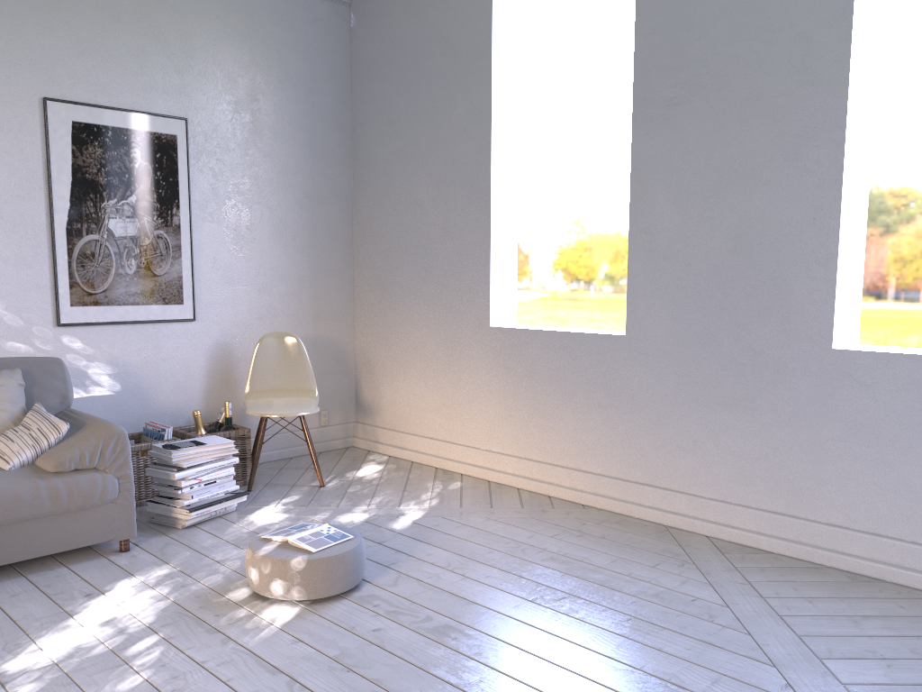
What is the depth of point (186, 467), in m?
3.232
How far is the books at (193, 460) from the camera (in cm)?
324.1
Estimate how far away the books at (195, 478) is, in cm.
324.5
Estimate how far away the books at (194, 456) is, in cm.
325.9
